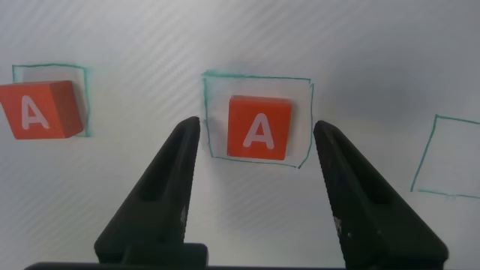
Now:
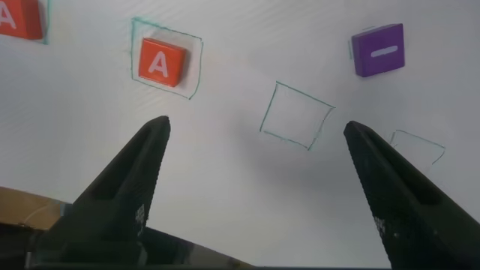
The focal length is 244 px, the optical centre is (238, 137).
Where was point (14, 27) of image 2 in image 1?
[47, 126]
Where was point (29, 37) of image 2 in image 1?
[67, 134]
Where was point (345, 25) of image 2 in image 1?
out of view
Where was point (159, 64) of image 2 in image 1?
[259, 133]
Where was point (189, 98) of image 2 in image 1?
[298, 167]
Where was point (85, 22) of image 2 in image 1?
[136, 96]
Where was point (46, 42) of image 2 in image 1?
[89, 134]
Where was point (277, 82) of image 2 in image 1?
[436, 117]
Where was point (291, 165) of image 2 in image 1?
[466, 230]
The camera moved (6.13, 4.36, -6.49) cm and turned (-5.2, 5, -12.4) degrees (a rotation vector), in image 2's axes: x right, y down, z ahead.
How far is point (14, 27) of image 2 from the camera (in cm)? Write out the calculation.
Same point in image 1: (47, 126)
Lens distortion: small
Corrected for the turn = (47, 126) rotated by (5.2, -5, 12.4) degrees = (17, 55)
Disparity in y = 55 - 27 = 28 px
Pixels from centre = 55 - 137 = -82 px
Depth = (focal length · move down - pixels from centre · move ahead) / disparity = (244 · 4.36 - (-82) · (-6.49)) / 28 = (1063.84 - 532.18) / 28 = 531.66 / 28 = 19.0 cm
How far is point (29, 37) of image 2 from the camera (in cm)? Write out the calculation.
Same point in image 1: (67, 134)
Lens distortion: small
Corrected for the turn = (67, 134) rotated by (5.2, -5, 12.4) degrees = (38, 69)
Disparity in y = 69 - 37 = 32 px
Pixels from centre = 69 - 137 = -68 px
Depth = (focal length · move down - pixels from centre · move ahead) / disparity = (244 · 4.36 - (-68) · (-6.49)) / 32 = (1063.84 - 441.32) / 32 = 622.52 / 32 = 19.5 cm
